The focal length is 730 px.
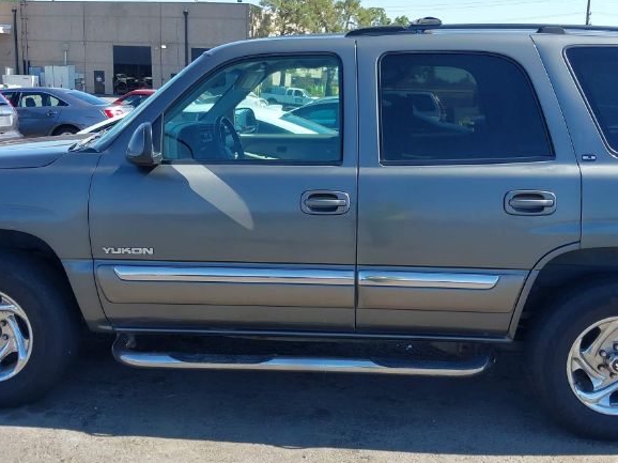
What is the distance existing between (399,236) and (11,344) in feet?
7.11

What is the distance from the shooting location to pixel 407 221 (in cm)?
357

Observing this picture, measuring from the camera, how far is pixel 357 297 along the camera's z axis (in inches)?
145

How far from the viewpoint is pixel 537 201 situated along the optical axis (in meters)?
3.50

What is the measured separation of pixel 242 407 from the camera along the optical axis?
4.12 metres

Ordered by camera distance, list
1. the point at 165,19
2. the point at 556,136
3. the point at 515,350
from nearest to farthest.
the point at 556,136 → the point at 515,350 → the point at 165,19

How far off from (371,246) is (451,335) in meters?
0.65

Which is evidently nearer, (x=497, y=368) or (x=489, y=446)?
(x=489, y=446)

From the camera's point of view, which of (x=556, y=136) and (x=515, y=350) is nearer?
(x=556, y=136)

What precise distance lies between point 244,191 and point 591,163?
1707mm

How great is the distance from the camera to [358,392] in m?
4.34

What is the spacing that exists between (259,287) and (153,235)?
0.60m

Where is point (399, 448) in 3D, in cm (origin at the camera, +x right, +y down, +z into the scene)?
(45, 109, 368)

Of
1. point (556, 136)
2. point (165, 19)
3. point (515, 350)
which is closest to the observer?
point (556, 136)

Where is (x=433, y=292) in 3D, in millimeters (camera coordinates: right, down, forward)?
(618, 302, 3629)

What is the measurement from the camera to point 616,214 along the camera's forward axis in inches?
137

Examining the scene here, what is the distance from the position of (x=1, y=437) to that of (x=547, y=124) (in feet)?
10.4

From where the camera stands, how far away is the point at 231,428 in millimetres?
3880

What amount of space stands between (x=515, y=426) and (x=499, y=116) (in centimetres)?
166

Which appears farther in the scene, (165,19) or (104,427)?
(165,19)

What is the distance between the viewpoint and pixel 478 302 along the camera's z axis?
3.63 m

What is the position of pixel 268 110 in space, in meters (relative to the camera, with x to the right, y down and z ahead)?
(-0.24, -0.72, 4.37)

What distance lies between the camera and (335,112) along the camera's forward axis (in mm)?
3802
